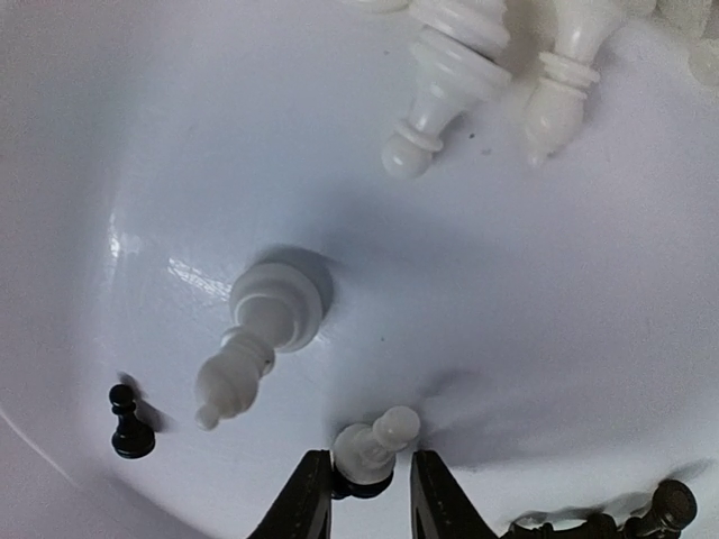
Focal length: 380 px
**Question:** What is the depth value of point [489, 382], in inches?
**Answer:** 3.2 inches or so.

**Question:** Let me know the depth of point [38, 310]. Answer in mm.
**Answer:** It's about 73 millimeters away.

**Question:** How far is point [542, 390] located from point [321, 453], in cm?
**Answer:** Estimated: 5.7 centimeters.

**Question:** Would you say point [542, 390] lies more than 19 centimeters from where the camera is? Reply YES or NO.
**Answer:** NO

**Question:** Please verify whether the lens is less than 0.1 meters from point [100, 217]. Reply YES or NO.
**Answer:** YES

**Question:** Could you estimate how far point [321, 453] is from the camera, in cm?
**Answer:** Roughly 8.9 centimeters.

